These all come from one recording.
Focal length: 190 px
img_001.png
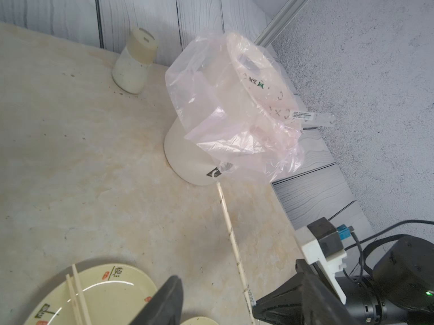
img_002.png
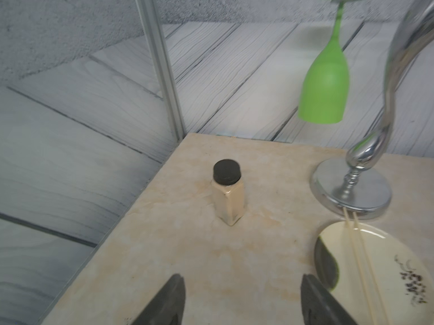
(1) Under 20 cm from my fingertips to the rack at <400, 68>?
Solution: No
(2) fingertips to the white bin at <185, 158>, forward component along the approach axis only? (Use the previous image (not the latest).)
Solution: 28.8 cm
